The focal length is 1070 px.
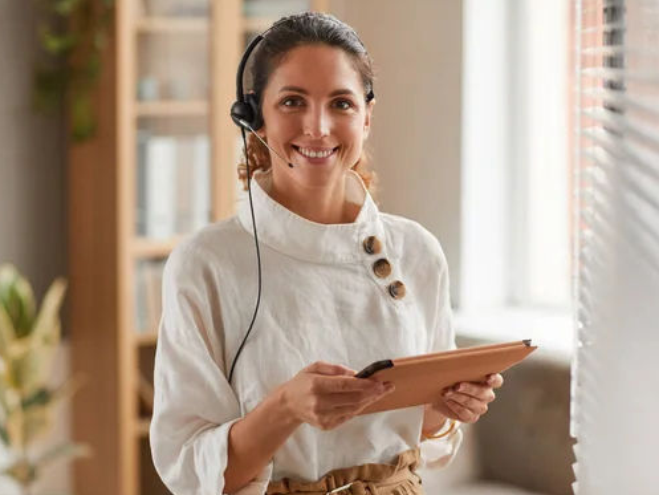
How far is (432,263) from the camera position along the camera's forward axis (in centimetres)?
144

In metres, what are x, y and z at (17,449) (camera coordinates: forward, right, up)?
(3.13, -0.91, -0.59)

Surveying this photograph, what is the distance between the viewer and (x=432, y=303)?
1430mm

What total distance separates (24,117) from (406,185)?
3.99 ft

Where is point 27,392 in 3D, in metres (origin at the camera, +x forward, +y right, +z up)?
(3.05, -0.86, -0.41)

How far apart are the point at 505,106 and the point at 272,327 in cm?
219

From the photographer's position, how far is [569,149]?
3.37 meters

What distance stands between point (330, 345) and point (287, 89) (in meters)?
0.31

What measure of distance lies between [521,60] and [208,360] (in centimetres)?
230

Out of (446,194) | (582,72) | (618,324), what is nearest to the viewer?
(618,324)

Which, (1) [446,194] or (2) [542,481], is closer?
(2) [542,481]

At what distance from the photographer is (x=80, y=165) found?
3.39 meters

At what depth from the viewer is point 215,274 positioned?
4.26 ft

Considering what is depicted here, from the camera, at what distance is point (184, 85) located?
11.0 ft

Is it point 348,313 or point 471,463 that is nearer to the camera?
point 348,313

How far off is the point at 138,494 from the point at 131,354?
1.46 feet

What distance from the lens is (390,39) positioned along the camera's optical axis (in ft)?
10.9

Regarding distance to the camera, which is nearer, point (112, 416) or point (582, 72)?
point (582, 72)

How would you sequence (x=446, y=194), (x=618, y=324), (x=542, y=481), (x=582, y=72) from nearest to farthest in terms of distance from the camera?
1. (x=618, y=324)
2. (x=582, y=72)
3. (x=542, y=481)
4. (x=446, y=194)

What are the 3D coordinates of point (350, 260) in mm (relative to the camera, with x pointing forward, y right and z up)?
(1361, 27, -17)

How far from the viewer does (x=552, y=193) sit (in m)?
3.38

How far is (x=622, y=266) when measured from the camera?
40.1 inches

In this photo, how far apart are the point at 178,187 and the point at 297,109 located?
2.08 metres
